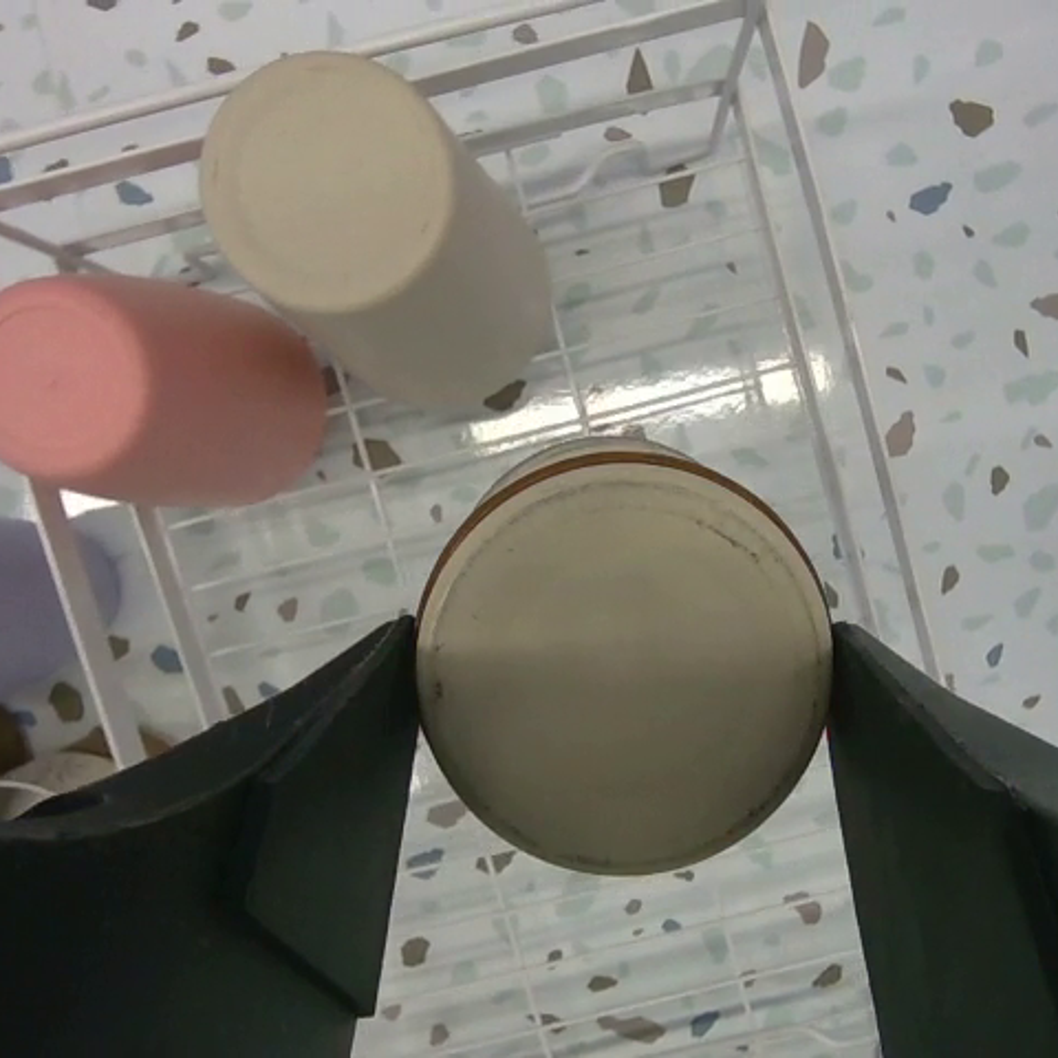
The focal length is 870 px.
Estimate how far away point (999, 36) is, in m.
0.368
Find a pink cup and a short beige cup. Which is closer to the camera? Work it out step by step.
Pink cup: pixel (122, 386), depth ≈ 22.1 cm
Short beige cup: pixel (347, 203), depth ≈ 19.8 cm
Comparison: 19.8 < 22.1
Closer to the camera: short beige cup
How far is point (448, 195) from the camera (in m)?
0.200
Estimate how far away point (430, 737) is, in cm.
13.3
